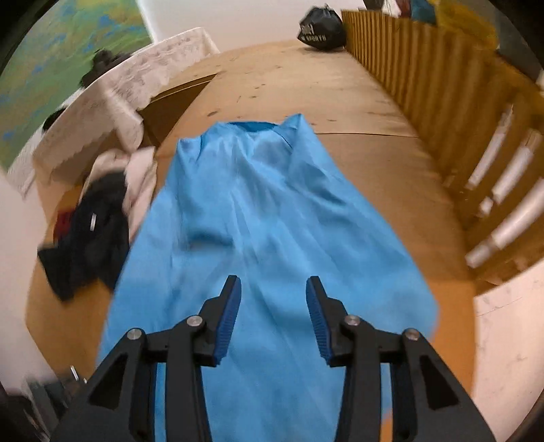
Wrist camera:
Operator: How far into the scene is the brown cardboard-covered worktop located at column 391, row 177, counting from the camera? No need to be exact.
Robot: 31 cm, roughly.
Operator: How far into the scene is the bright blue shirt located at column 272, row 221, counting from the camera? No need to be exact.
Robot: 30 cm, roughly.
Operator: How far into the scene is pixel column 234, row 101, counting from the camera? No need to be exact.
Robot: 56 cm, roughly.
